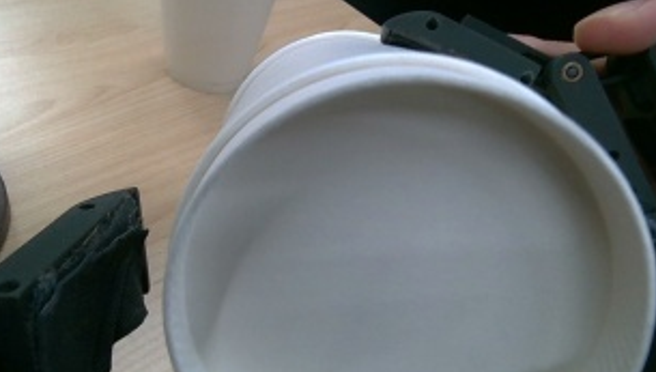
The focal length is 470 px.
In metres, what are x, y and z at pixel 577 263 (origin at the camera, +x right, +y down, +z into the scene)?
(0.039, 0.012, 0.075)

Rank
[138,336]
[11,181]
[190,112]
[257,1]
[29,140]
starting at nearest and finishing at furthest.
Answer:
1. [138,336]
2. [11,181]
3. [29,140]
4. [257,1]
5. [190,112]

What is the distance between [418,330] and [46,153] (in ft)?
0.811

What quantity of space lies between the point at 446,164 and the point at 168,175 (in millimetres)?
227

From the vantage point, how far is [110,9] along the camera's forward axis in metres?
0.367

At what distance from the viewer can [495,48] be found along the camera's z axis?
12.8 cm

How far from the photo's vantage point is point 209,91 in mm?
333

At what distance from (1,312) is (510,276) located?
74 millimetres

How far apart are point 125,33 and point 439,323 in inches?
13.87

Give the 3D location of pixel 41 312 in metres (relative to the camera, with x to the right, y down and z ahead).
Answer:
(-0.039, 0.017, 0.061)

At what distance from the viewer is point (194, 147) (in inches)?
11.45

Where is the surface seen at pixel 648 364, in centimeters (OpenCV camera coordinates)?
(5.3, 3.0, 7.8)

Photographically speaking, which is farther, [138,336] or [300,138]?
[138,336]

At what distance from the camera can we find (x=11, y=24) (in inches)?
12.47

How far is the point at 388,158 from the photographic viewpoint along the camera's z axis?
6.9 cm

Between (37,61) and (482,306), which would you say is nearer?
(482,306)

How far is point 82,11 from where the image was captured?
1.160 feet

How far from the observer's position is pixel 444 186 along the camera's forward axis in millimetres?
71

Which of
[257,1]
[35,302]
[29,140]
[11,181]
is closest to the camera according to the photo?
[35,302]

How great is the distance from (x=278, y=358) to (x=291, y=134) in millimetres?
38

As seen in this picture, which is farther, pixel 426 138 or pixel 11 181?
pixel 11 181

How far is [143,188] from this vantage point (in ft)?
0.840

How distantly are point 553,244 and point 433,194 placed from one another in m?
0.021
